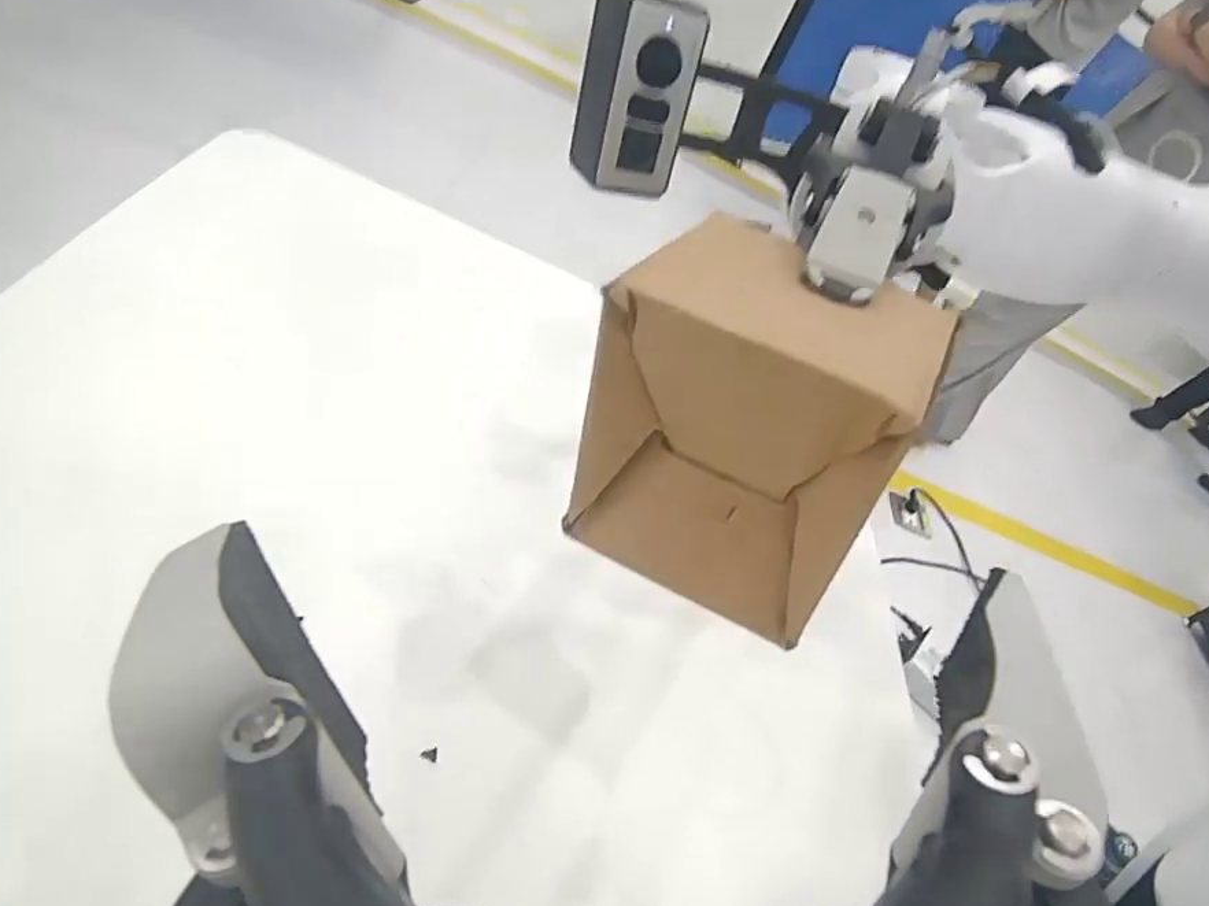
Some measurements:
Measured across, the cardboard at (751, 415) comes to 7.9 cm.
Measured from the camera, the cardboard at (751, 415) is 16.4 cm away.
